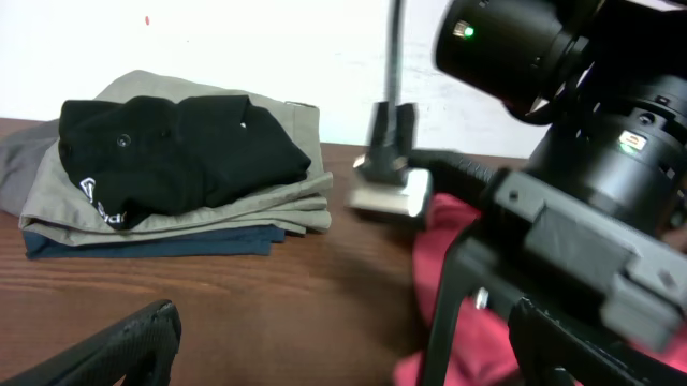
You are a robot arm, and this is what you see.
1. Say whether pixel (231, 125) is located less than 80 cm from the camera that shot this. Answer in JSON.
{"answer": true}
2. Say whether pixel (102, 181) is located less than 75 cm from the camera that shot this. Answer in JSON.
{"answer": true}
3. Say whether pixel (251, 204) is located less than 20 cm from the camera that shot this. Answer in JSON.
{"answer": false}
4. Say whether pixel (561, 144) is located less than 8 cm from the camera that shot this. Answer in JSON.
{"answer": false}
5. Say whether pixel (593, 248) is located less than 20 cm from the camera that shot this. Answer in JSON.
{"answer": true}
